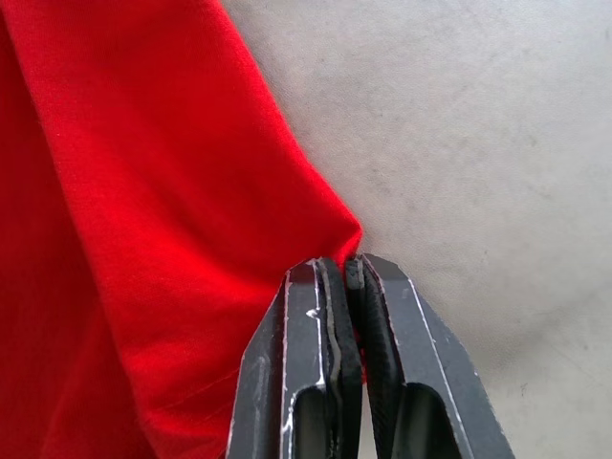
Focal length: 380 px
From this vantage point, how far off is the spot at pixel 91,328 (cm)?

9.5

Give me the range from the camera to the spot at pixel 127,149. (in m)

0.107

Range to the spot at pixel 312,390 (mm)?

57

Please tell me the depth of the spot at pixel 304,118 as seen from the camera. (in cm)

11.0

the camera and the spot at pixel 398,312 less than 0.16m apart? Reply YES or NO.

YES.

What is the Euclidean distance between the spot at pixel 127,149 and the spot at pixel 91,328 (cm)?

5.0

